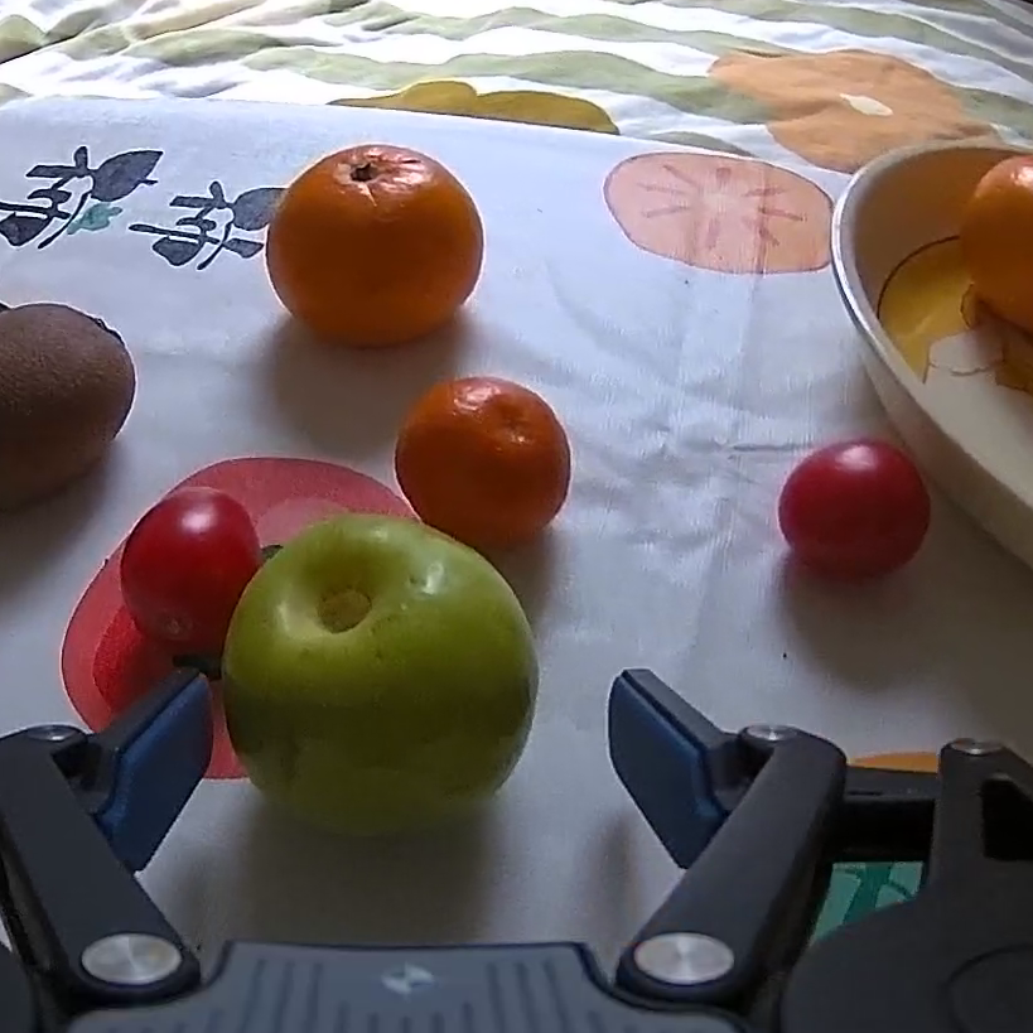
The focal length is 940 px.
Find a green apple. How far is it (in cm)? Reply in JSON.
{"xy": [380, 667], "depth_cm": 12.0}
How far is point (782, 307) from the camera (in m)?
0.259
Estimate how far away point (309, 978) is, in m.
0.056
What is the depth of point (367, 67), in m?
0.840
